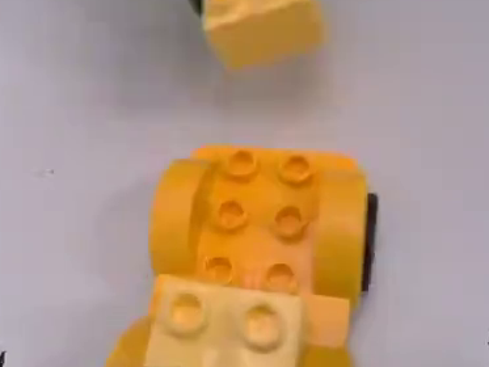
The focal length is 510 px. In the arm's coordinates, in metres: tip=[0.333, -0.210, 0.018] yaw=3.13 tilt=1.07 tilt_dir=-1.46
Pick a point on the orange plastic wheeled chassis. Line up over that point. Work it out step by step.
Orange plastic wheeled chassis: at (258, 209)
Going straight down, the gripper lands at: (263, 358)
Error right in the image ≈ -0.002 m
Error up in the image ≈ 0.043 m
Image right, in the arm's axes = (cos(yaw), sin(yaw)) = (cos(3.13), sin(3.13)) = (-1.000, 0.012)
Image up, in the arm's axes = (-sin(yaw), cos(yaw)) = (-0.012, -1.000)
Move = error right · image right + error up · image up = -0.002 · (-1.000, 0.012) + 0.043 · (-0.012, -1.000) = (0.001, -0.043) m
Goal = tip + move = (0.333, -0.210) + (0.001, -0.043) = (0.334, -0.253) m
Distance to move = √(0.001² + (-0.043)²) = 0.043 m
Lined up before moving (within 0.02 m)? 0.043 ≥ 0.02, so no
